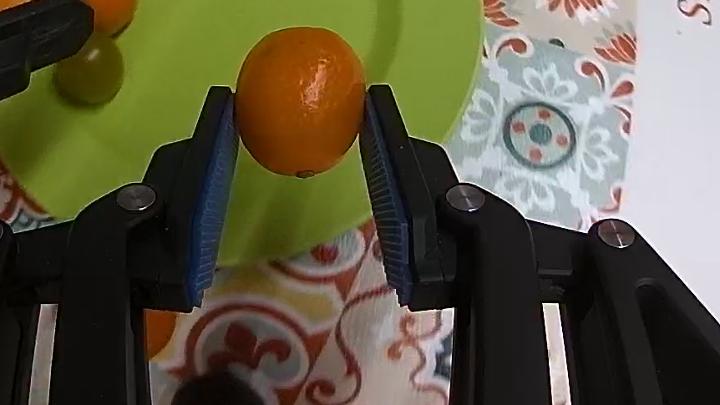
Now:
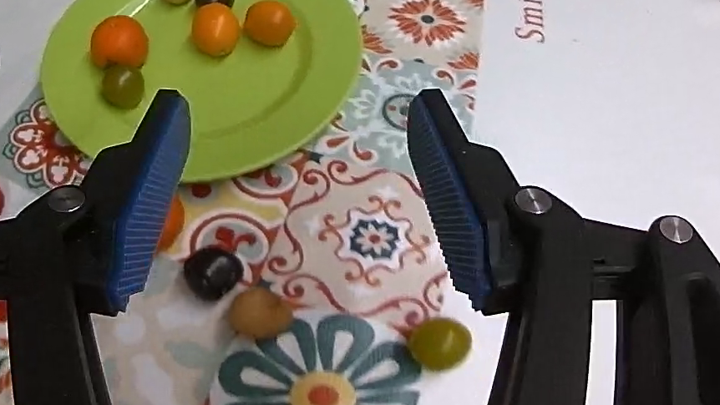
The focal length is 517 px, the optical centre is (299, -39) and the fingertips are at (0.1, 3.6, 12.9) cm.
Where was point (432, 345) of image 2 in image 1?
out of view
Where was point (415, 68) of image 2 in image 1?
[551, 56]
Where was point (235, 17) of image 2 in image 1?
out of view
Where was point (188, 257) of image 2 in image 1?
[183, 373]
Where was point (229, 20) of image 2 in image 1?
out of view
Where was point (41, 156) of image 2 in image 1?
out of view
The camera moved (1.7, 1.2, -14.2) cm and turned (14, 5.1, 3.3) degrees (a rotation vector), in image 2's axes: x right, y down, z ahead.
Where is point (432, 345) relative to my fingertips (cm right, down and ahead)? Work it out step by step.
Same point in image 1: out of view, so can't triangulate
Depth by eye ≈ 17.4 cm
Right of the camera ≈ 5.8 cm
Down from the camera ≈ 16.8 cm
Offset = (right, down, depth) − fingertips = (5.8, 16.8, 17.4) − (0.1, 3.6, 12.9) = (5.7, 13.2, 4.5) cm
Between the fingers? no
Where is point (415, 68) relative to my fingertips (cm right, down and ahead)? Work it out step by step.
Same point in image 1: (551, 56)
Lens distortion: too large to triangulate
Depth by eye ≈ 34.0 cm
Right of the camera ≈ 7.9 cm
Down from the camera ≈ 7.3 cm
Offset = (right, down, depth) − fingertips = (7.9, 7.3, 34.0) − (0.1, 3.6, 12.9) = (7.8, 3.7, 21.1) cm
Between the fingers? no
